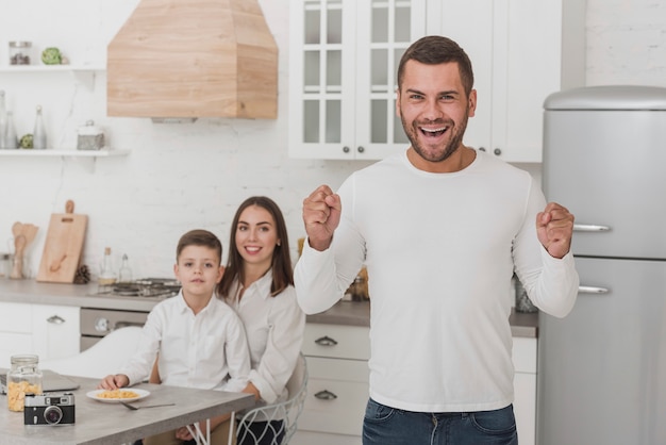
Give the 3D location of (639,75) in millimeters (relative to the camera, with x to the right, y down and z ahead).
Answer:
(1258, -604, 4590)

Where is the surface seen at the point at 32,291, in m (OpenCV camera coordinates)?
(-1.35, 0.31, 5.04)

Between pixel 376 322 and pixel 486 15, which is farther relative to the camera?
pixel 486 15

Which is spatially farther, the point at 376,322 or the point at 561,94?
the point at 561,94

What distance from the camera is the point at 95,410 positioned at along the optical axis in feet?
10.1

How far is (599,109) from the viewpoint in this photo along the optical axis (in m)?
4.00

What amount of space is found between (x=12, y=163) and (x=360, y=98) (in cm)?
209

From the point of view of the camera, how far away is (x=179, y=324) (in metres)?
3.78

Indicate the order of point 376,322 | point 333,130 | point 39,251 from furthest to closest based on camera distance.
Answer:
point 39,251 > point 333,130 > point 376,322

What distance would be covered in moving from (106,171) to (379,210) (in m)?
3.33

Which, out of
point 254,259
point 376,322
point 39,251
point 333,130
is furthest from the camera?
point 39,251

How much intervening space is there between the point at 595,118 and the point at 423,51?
1.81m

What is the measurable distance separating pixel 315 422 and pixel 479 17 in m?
1.72

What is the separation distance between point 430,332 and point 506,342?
0.64ft

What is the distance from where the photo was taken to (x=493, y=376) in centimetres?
239

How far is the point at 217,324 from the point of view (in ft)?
12.4

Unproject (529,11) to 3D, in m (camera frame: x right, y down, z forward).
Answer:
(0.76, -0.81, 4.31)

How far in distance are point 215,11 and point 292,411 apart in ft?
5.68

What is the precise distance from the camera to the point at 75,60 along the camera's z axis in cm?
552

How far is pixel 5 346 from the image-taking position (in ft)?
16.4

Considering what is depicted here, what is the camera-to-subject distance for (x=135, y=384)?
346 centimetres

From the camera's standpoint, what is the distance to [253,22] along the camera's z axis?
195 inches
